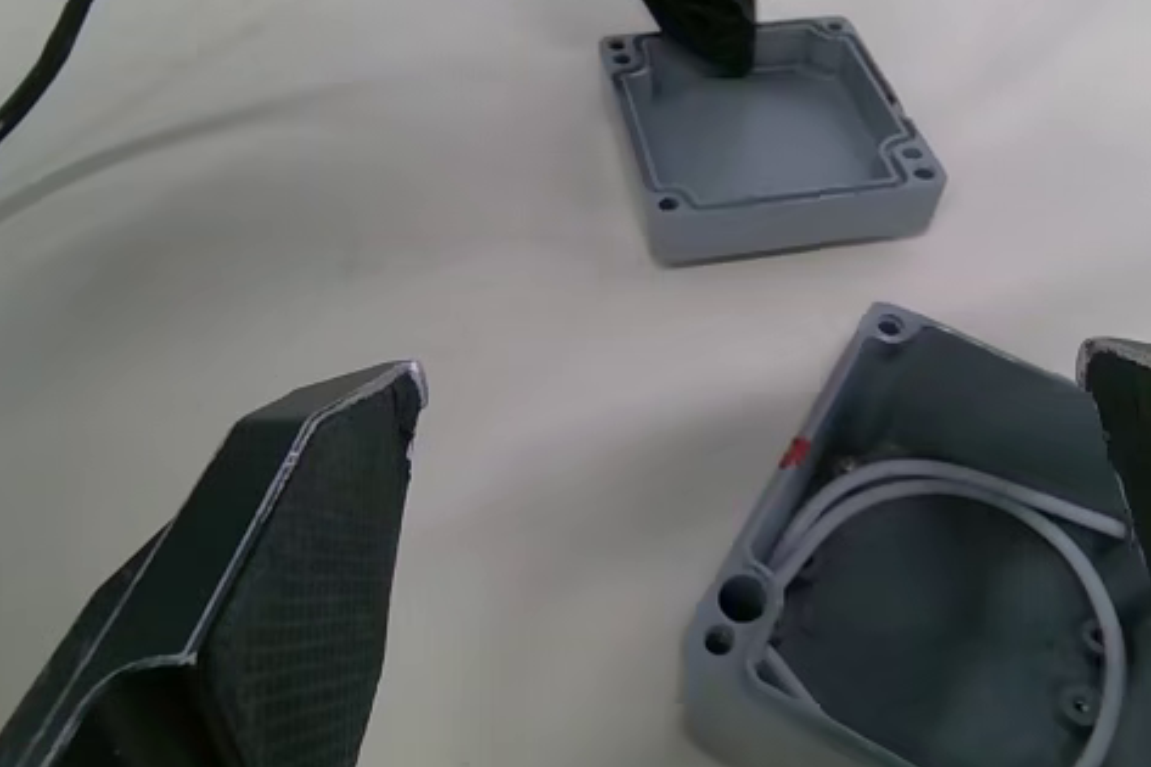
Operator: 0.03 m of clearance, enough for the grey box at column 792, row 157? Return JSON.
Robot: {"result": false}
